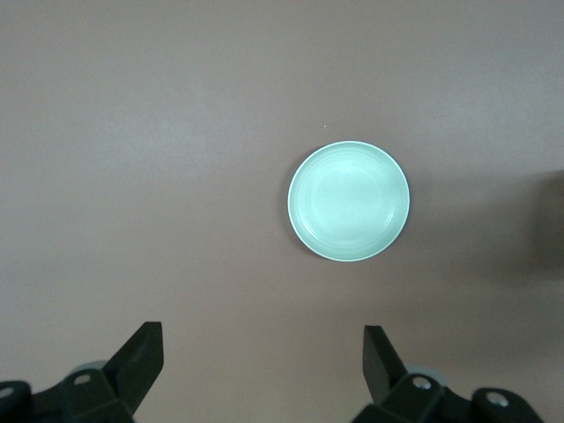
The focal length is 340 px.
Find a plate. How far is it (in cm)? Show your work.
Pixel: (349, 189)
Edges: (288, 201), (409, 201)
Apparent size = 409 - 288 = 121 px
True size ≈ 18.4 cm
Distance from the camera = focal length · true size / apparent size = 340 · 18.4 / 121 = 51.7 cm
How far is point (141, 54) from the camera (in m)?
0.519
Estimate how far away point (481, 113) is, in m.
0.511
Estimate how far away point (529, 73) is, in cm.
50.1
